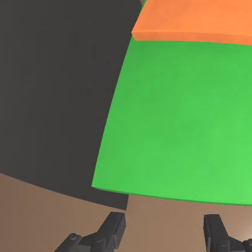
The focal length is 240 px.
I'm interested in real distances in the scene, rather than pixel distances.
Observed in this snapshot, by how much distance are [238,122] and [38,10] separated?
517 millimetres

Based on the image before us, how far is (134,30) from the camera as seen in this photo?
0.381 m

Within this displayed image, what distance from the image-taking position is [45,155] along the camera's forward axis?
58.7cm

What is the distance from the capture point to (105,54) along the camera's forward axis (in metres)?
0.827

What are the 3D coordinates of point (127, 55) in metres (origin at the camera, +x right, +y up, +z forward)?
(0.000, 0.119, 0.389)

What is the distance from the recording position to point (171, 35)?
14.04 inches

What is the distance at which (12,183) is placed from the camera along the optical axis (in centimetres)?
137.5

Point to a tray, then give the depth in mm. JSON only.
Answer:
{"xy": [220, 13], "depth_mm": 354}

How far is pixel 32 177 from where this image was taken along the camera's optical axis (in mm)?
542

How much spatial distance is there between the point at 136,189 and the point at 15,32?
1.386 feet

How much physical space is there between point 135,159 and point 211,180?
0.101m

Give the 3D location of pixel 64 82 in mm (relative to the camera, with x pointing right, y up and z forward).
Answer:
(-173, 118, 640)

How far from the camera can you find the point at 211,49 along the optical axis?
13.05 inches

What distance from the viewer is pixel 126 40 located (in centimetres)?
97.2
